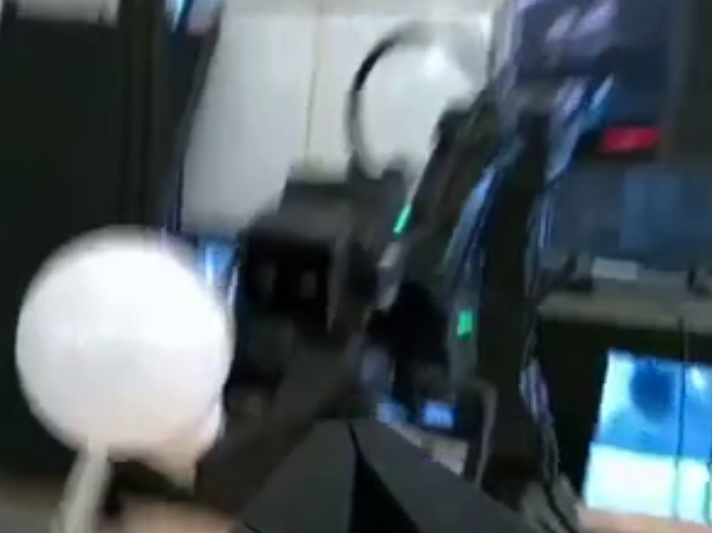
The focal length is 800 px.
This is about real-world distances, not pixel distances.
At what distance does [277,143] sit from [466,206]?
103.10 inches

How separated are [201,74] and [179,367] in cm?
309.4

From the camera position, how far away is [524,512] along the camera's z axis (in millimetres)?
721

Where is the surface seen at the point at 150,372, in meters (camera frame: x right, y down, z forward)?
(-0.053, 0.027, 0.198)

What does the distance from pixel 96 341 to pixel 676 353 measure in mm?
927

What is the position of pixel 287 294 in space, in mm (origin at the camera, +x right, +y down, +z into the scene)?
(-29, 12, 331)

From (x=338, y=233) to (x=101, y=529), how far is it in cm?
48.2

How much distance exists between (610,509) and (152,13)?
68.6cm

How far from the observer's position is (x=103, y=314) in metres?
0.199

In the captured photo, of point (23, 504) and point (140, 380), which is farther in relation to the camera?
point (23, 504)

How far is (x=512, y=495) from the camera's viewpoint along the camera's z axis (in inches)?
27.97

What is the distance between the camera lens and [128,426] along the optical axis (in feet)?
0.650

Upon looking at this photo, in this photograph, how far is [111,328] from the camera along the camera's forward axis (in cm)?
19.8

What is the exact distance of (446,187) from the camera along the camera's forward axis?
522 millimetres

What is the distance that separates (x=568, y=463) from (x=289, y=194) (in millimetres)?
776

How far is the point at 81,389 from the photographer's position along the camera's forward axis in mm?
196

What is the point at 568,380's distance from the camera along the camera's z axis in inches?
40.14

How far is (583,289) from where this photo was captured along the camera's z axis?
3.475ft

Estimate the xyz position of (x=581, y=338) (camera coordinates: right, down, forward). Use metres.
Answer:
(0.276, 0.091, 1.008)
